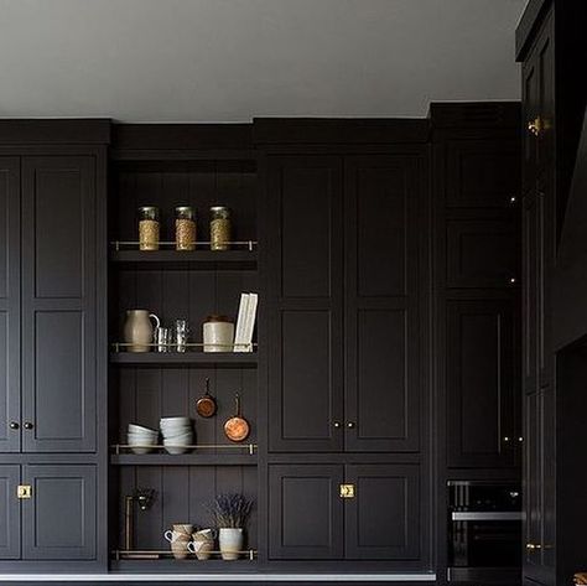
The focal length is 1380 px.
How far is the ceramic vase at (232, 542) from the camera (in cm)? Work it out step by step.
Edges: (231, 527), (231, 560)
Physical size ≈ 16.0 cm
Size in the image = 560 - 527 = 33 px
Distance from the camera = focal length × physical size / size in the image = 1380 × 16.0 / 33 = 669.1 cm
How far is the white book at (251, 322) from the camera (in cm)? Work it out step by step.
Edges: (254, 293), (249, 351)
Physical size ≈ 28.6 cm
Size in the image = √((254 - 249)² + (351 - 293)²) = 58 px
Distance from the camera = focal length × physical size / size in the image = 1380 × 28.6 / 58 = 680.5 cm
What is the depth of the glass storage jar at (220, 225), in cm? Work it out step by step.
Edges: (220, 205), (220, 250)
Physical size ≈ 22.0 cm
Size in the image = 250 - 205 = 45 px
Distance from the camera = focal length × physical size / size in the image = 1380 × 22.0 / 45 = 674.7 cm
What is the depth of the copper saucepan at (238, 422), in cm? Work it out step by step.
Edges: (235, 395), (249, 436)
Physical size ≈ 21.4 cm
Size in the image = √((249 - 235)² + (436 - 395)²) = 43 px
Distance from the camera = focal length × physical size / size in the image = 1380 × 21.4 / 43 = 686.8 cm
